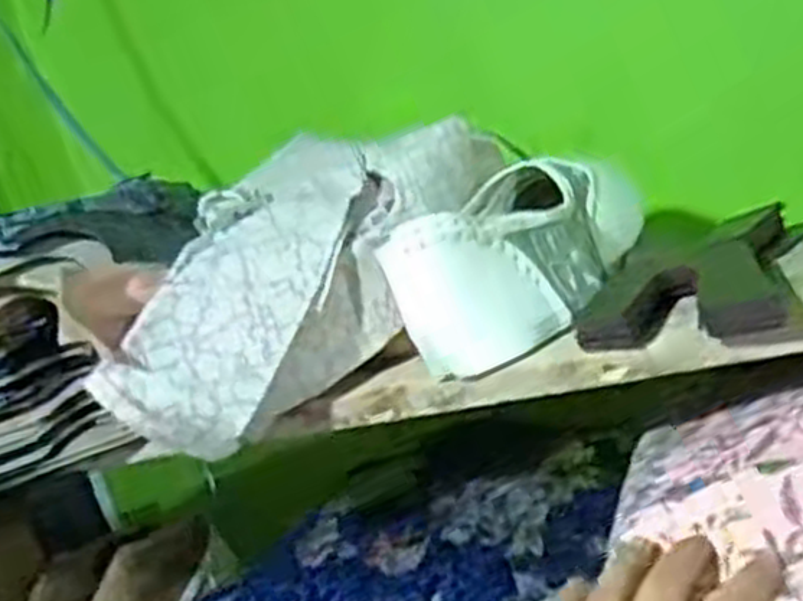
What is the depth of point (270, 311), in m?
0.551
